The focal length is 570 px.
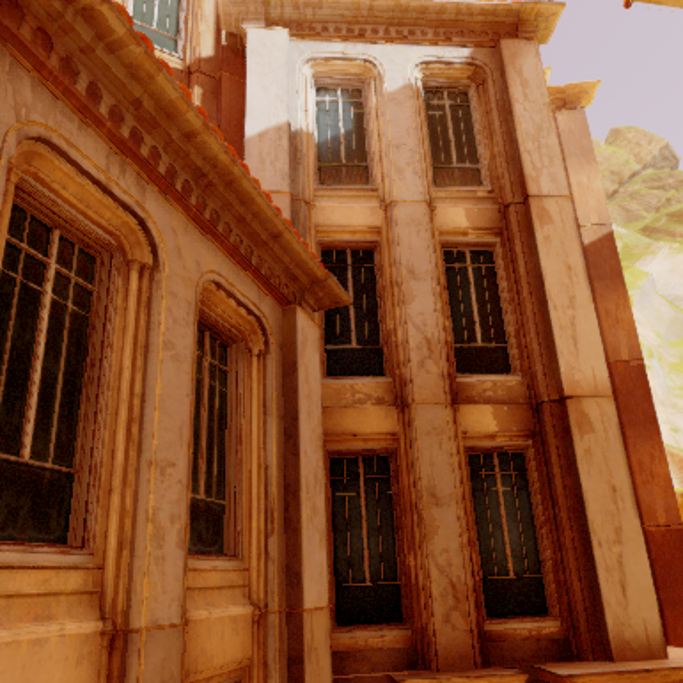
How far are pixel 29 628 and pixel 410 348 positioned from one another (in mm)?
6925

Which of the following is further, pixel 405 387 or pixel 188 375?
pixel 405 387

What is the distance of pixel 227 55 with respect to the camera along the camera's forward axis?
41.2 ft

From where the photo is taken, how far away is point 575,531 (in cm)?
837

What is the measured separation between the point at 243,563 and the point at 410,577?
3.03 m

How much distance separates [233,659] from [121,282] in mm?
3780

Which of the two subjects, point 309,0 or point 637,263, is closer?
point 309,0

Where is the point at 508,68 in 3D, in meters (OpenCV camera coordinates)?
(3.33, -5.39, 11.85)

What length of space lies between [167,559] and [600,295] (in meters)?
12.9

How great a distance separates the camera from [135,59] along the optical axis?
15.8 feet

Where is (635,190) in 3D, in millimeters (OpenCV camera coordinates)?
(19041, -9547, 37668)

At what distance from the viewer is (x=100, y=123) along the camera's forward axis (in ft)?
15.9

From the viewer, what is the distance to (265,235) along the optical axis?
7052 mm

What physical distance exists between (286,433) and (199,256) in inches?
96.4

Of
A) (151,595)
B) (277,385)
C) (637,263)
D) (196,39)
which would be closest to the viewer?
(151,595)

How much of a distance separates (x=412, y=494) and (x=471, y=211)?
213 inches

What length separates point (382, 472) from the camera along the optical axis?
895 centimetres

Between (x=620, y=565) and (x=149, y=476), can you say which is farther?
(x=620, y=565)

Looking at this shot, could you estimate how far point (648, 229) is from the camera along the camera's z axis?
33.3 m

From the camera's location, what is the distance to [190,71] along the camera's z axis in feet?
40.2

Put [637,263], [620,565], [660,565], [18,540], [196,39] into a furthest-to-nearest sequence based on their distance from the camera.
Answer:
[637,263] > [196,39] > [660,565] > [620,565] > [18,540]

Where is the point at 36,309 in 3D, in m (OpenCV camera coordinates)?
(-2.36, -0.23, 4.43)

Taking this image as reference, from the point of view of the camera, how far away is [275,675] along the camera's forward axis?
577cm
